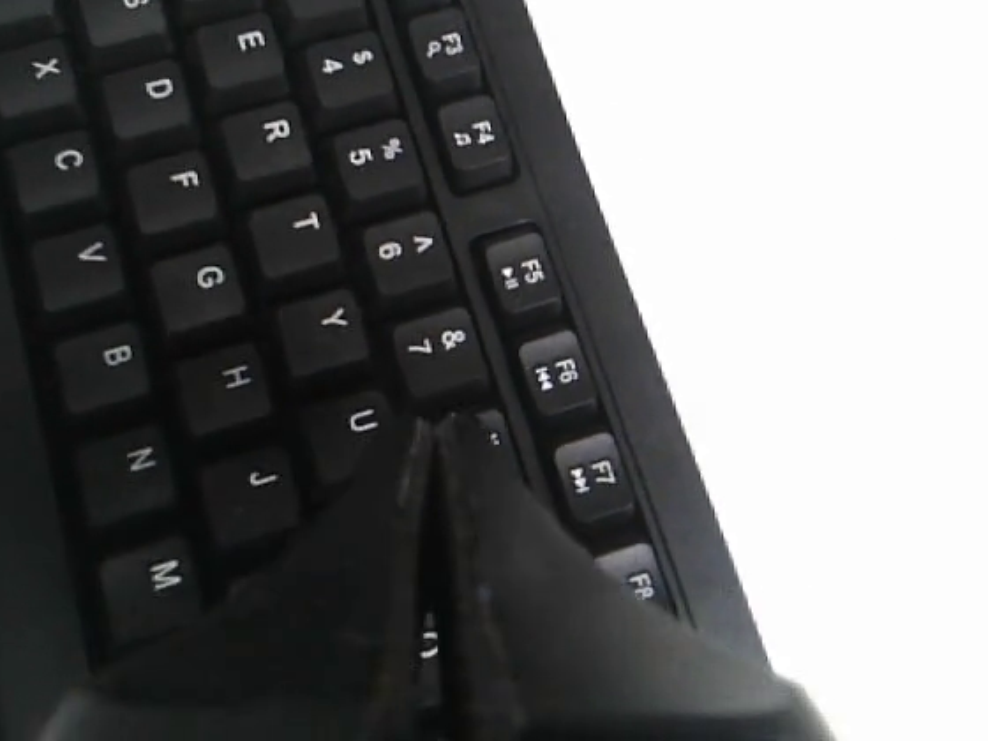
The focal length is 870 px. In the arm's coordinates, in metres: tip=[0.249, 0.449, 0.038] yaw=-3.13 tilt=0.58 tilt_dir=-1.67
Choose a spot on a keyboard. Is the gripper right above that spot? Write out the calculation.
Keyboard: at (224, 189)
Spot straight below the gripper: (417, 517)
Offset right in the picture ≈ -0.036 m
Offset up in the picture ≈ 0.058 m
Picture right, in the arm's axes = (cos(yaw), sin(yaw)) = (cos(-3.13), sin(-3.13)) = (-1.000, -0.012)
Picture up, in the arm's axes = (-sin(yaw), cos(yaw)) = (0.012, -1.000)
Move = offset right × picture right + offset up × picture up = -0.036 × (-1.000, -0.012) + 0.058 × (0.012, -1.000) = (0.037, -0.058) m
Target = tip + move = (0.249, 0.449) + (0.037, -0.058) = (0.286, 0.391) m
Length of the move = √(0.037² + (-0.058)²) = 0.069 m
Lined up (within 0.02 m)? 0.069 ≥ 0.02, so no
